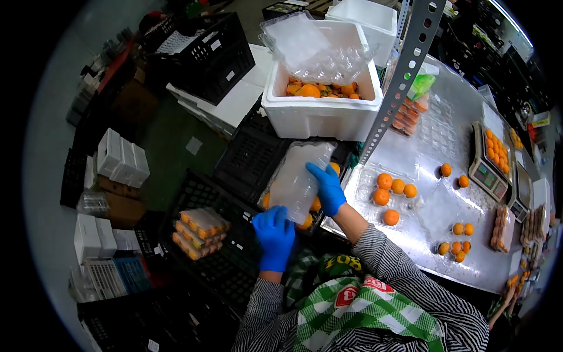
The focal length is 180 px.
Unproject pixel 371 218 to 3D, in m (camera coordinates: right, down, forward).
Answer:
(0.256, 0.132, 0.543)

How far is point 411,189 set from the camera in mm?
521

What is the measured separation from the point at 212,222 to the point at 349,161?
57.8cm

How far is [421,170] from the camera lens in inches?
22.27

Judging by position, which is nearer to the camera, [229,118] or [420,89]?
[420,89]

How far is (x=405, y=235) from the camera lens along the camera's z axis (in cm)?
52.6

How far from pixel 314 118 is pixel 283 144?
0.166 meters

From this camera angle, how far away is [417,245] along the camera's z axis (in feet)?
1.694

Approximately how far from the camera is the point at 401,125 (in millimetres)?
583

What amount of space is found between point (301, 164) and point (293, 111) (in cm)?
13.0

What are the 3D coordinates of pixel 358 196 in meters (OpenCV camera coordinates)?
(0.215, 0.061, 0.570)

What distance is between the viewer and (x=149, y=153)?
177.8cm

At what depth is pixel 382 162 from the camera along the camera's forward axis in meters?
0.579

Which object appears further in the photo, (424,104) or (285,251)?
(424,104)

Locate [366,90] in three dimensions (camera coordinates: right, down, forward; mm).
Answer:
(236, -283, 499)

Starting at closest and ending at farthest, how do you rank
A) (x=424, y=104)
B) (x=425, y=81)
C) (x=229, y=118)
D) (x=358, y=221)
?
1. (x=358, y=221)
2. (x=425, y=81)
3. (x=424, y=104)
4. (x=229, y=118)

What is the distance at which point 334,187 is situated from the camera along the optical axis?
358 mm

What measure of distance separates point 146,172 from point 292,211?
2.215 m

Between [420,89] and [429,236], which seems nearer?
[420,89]

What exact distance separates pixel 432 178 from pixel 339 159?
414mm

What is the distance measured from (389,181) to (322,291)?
1.342 ft

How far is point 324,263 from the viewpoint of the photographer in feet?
1.522

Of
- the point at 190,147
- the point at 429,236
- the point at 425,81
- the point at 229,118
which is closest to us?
the point at 425,81
